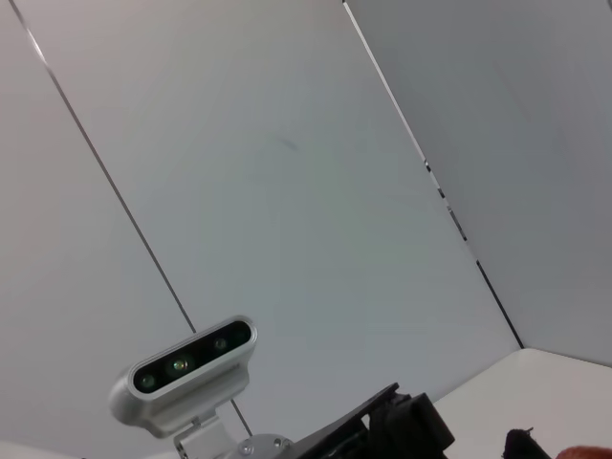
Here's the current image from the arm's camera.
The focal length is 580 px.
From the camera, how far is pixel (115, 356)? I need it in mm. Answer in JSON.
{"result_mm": 779}
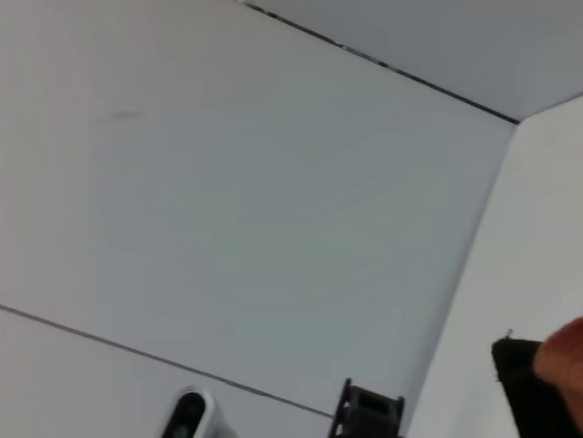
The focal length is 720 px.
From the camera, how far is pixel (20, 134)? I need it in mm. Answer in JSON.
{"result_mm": 807}
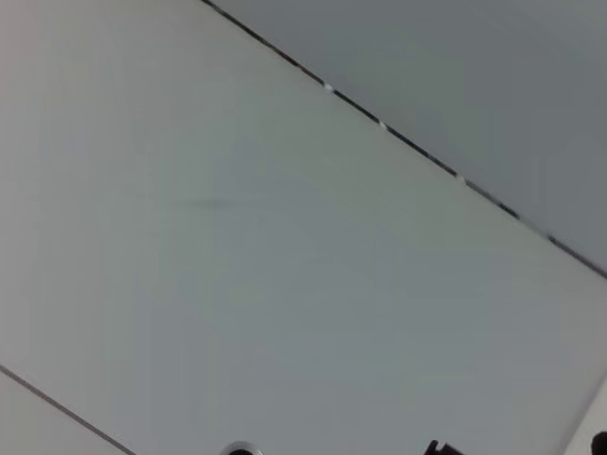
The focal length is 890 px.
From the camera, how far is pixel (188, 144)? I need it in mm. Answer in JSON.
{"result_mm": 920}
